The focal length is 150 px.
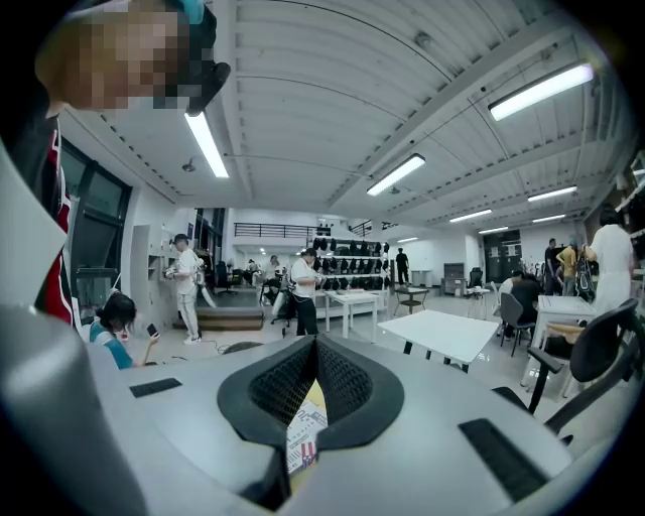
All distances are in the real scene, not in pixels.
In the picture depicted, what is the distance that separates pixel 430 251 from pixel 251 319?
620.4 cm

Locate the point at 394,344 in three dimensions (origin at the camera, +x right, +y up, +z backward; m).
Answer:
(1.163, -1.325, -2.076)

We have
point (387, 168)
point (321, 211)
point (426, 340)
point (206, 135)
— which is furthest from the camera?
point (321, 211)

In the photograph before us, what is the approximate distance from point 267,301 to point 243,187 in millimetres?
2830

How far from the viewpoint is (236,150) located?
5.361 ft

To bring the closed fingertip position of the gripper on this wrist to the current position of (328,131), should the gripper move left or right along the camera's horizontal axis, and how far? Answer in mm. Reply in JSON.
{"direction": "right", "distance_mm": 108}

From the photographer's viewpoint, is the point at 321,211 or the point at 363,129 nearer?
the point at 363,129

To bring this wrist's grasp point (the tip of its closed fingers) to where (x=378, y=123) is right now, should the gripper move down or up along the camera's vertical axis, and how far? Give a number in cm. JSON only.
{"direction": "up", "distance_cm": 172.8}

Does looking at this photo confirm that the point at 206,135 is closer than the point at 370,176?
Yes

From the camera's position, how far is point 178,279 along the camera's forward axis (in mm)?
1841

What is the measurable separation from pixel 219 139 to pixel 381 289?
4426mm

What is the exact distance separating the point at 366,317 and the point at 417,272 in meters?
3.404

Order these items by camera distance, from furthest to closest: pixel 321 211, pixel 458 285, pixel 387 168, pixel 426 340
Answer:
pixel 458 285 → pixel 321 211 → pixel 387 168 → pixel 426 340

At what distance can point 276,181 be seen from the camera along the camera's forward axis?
9.419 ft

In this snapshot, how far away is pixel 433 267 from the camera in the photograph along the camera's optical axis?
4967 millimetres

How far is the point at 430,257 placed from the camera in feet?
16.658

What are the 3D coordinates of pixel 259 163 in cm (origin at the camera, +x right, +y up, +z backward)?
(-103.4, 163.6, -225.0)

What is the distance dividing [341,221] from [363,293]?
11.045 feet

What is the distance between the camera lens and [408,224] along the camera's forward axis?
14.732 feet

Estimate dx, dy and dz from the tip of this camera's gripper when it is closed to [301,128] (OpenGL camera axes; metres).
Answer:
(-0.226, 1.716, -1.469)

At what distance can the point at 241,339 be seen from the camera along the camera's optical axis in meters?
2.277

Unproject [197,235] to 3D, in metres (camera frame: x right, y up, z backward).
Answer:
(-4.313, 0.855, -4.465)

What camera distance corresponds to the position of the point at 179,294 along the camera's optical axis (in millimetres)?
1848

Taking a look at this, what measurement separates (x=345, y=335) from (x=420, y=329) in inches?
49.76

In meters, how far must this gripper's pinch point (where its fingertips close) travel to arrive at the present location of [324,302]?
3.391

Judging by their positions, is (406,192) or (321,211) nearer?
(406,192)

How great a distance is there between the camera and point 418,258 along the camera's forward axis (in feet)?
17.724
